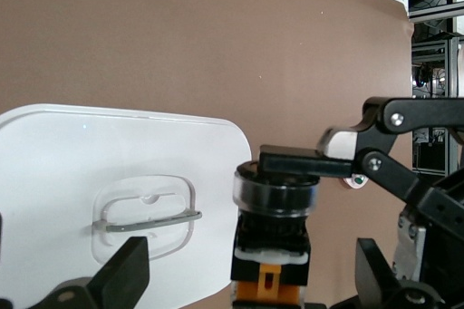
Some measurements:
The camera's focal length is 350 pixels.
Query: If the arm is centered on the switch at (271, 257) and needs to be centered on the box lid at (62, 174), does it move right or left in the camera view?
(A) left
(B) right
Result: (A) left
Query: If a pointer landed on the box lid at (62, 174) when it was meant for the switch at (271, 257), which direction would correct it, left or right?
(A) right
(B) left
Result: (A) right
